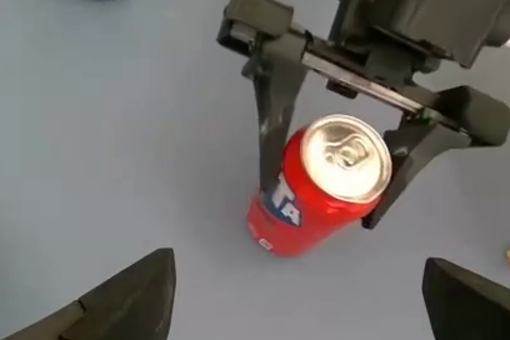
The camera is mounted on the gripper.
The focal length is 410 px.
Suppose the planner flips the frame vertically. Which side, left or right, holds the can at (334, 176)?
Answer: right
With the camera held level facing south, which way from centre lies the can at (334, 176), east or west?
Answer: west
